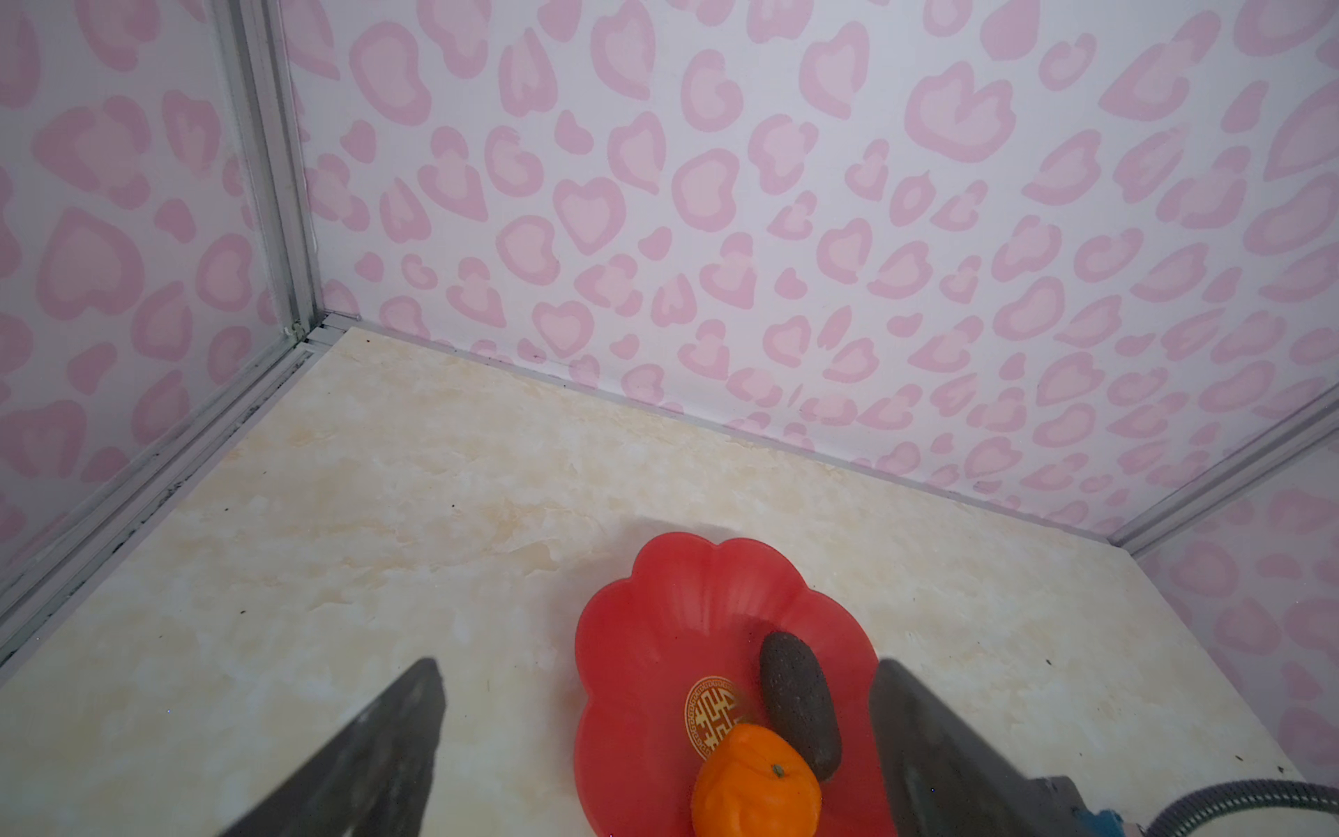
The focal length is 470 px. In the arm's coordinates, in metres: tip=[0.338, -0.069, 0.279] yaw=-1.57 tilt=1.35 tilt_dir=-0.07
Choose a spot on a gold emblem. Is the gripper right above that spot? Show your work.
Gold emblem: at (713, 713)
Spot straight below the gripper: below the image
Offset right in the image: about 0.136 m
Offset up in the image: about 0.100 m
Image right, in the arm's axes = (cos(yaw), sin(yaw)) = (cos(-1.57), sin(-1.57)) = (0.001, -1.000)
Image up, in the arm's axes = (-sin(yaw), cos(yaw)) = (1.000, 0.001)
Move = offset right * image right + offset up * image up = 0.136 * (0.001, -1.000) + 0.100 * (1.000, 0.001) = (0.100, -0.136) m
Goal = tip + move = (0.338, -0.069) + (0.100, -0.136) = (0.438, -0.205) m
Length of the move = sqrt(0.100^2 + (-0.136)^2) = 0.169 m
Lined up (within 0.02 m)? 0.169 >= 0.02, so no
